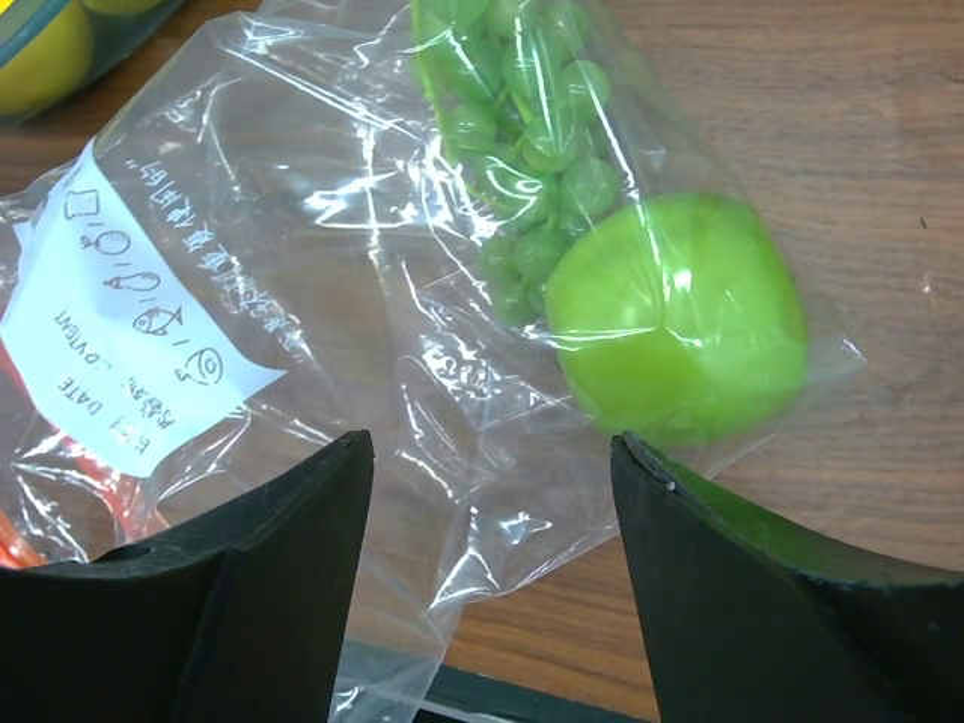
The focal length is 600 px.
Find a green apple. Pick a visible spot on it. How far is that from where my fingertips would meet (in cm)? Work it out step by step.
Where the fingertips would meet: pixel (488, 442), depth: about 14.9 cm
Green apple: pixel (674, 309), depth: about 15.8 cm
Ahead = object depth - fingertip depth = 15.8 - 14.9 = 0.9 cm
Right of the fingertips: about 4.9 cm
Down from the fingertips: about -3.4 cm
Distance = sqrt(ahead^2 + right^2 + down^2) = sqrt(0.9^2 + 4.9^2 + (-3.4)^2) = 6.0 cm
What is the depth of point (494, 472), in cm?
26.0
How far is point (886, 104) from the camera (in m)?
0.198
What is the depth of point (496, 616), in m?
0.277
